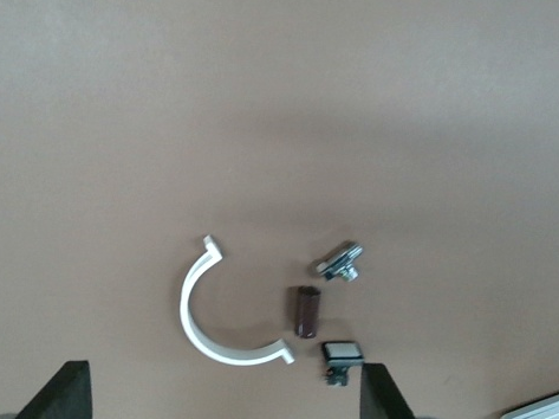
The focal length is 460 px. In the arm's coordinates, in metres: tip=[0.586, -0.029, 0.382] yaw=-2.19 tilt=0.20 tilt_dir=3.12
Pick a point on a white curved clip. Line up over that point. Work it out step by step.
White curved clip: at (241, 358)
Where the gripper would land: (207, 187)
Error right in the image ≈ 0.033 m
Error up in the image ≈ -0.224 m
Image right, in the arm's axes = (cos(yaw), sin(yaw)) = (cos(-2.19), sin(-2.19)) = (-0.580, -0.814)
Image up, in the arm's axes = (-sin(yaw), cos(yaw)) = (0.814, -0.580)
Move = error right × image right + error up × image up = 0.033 × (-0.580, -0.814) + (-0.224) × (0.814, -0.580) = (-0.201, 0.103) m
Target = tip + move = (0.586, -0.029) + (-0.201, 0.103) = (0.385, 0.074) m
Distance to move = √((-0.201)² + 0.103²) = 0.226 m
Lined up before the move (within 0.02 m)? 0.226 ≥ 0.02, so no
